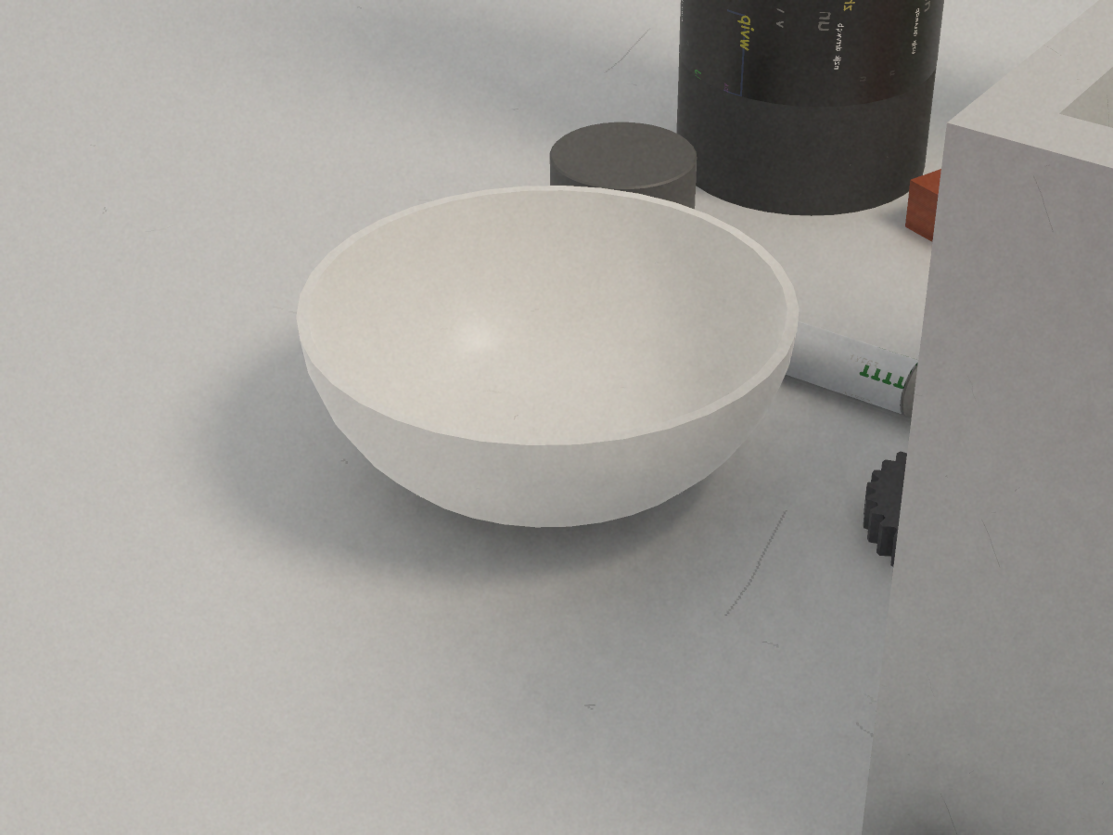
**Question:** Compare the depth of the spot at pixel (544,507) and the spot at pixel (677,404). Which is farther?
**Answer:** The spot at pixel (677,404)

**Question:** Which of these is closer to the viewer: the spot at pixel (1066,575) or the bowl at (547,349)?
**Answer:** The spot at pixel (1066,575)

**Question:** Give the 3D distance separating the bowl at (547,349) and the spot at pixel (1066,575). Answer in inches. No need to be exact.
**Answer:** 9 inches

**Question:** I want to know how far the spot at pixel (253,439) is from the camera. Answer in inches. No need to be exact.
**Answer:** 21 inches

